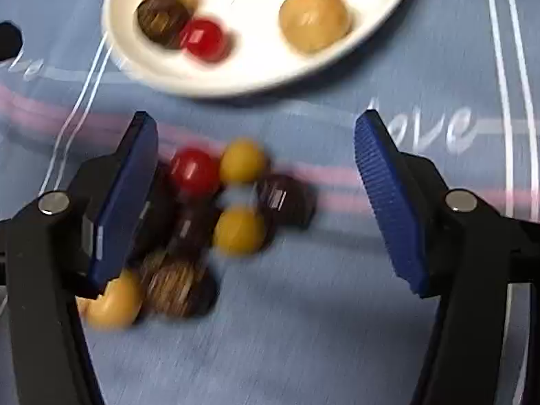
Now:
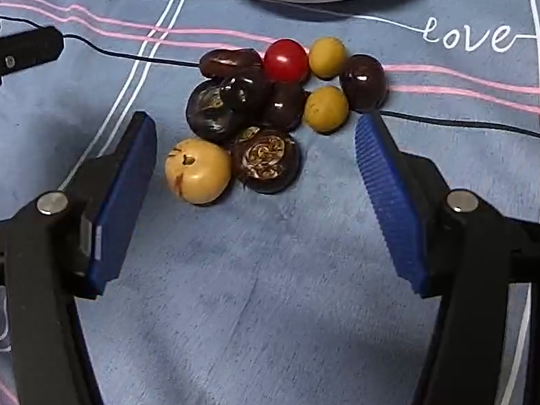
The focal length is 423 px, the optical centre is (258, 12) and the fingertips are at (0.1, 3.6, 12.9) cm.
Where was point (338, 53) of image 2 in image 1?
[254, 161]
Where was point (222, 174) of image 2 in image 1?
[130, 303]
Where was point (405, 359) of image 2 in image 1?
out of view
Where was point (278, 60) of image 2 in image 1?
[184, 172]
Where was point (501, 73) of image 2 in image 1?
[459, 173]
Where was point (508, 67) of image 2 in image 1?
[467, 166]
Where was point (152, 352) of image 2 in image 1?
out of view
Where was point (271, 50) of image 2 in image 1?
[176, 159]
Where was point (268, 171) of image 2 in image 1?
[176, 306]
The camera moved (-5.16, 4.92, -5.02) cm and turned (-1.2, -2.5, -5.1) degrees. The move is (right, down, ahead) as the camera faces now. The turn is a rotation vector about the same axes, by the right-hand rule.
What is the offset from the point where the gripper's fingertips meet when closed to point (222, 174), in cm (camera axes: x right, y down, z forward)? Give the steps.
Same point in image 1: (130, 303)
Lens distortion: too large to triangulate
Estimated depth ≈ 23.5 cm
Right of the camera ≈ -2.1 cm
Down from the camera ≈ 9.5 cm
Offset = (right, down, depth) − fingertips = (-2.1, 9.5, 23.5) − (0.1, 3.6, 12.9) = (-2.2, 5.9, 10.6) cm
Between the fingers? no
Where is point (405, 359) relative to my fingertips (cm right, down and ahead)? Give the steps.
Same point in image 1: out of view, so can't triangulate
Estimated depth ≈ 14.2 cm
Right of the camera ≈ 7.0 cm
Down from the camera ≈ 16.6 cm
Offset = (right, down, depth) − fingertips = (7.0, 16.6, 14.2) − (0.1, 3.6, 12.9) = (6.9, 13.0, 1.3) cm
Between the fingers? no
